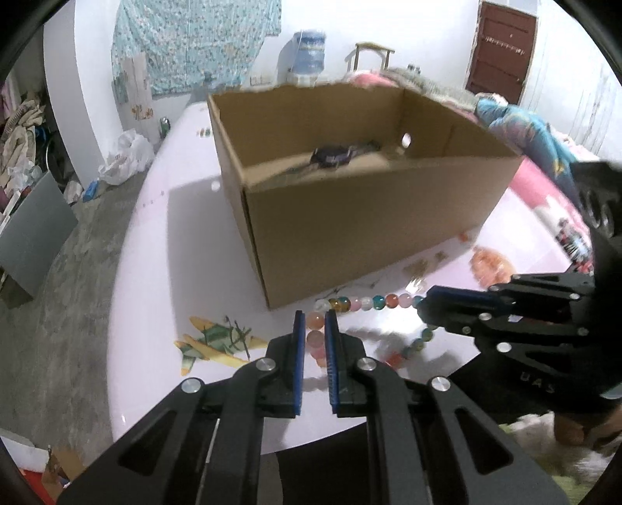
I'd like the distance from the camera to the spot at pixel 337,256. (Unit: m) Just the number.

0.158

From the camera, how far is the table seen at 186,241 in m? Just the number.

0.215

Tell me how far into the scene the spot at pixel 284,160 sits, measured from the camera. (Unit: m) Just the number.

0.307

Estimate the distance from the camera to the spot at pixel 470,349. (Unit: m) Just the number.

0.163

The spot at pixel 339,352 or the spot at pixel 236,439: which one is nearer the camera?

spot at pixel 236,439

